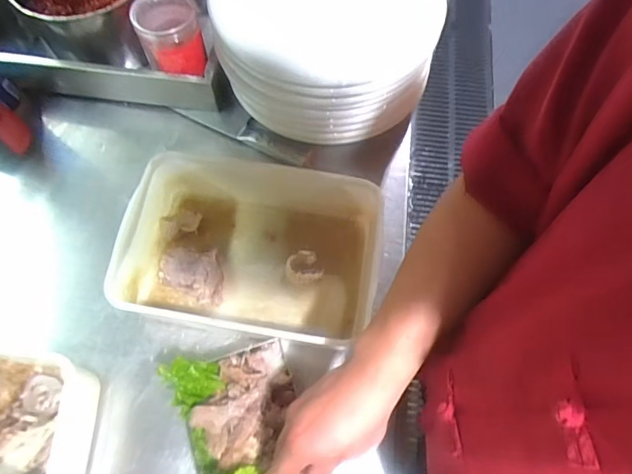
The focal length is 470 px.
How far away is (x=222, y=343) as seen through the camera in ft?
1.918

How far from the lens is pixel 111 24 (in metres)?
0.694

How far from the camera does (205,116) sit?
0.710 m

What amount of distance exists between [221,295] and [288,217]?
0.475ft

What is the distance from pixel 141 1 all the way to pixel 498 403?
0.647m

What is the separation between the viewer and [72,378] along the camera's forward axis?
507 mm

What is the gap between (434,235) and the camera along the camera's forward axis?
39.7 cm

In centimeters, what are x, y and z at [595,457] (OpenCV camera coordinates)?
(13.9, 11.0, 23.3)

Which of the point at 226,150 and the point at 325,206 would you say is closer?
the point at 325,206

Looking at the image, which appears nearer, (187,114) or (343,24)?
(187,114)

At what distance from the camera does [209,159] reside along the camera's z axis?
1.943ft

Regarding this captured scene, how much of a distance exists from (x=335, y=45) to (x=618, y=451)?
91.8cm

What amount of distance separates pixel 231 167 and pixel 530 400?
438 millimetres

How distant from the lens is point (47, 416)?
0.507 meters

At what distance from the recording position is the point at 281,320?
1.950 feet

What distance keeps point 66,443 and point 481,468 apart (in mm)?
402

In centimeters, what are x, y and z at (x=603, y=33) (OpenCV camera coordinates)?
(17.0, -12.0, 27.8)

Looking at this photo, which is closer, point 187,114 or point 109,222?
point 109,222

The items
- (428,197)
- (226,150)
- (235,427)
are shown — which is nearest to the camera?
(235,427)

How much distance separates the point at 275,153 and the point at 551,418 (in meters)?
0.510

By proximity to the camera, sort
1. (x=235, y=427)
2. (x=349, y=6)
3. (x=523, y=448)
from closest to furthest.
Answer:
(x=523, y=448)
(x=235, y=427)
(x=349, y=6)

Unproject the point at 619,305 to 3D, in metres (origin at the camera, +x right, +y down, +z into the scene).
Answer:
(0.147, 0.033, 0.226)

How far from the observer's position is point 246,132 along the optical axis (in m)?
0.697
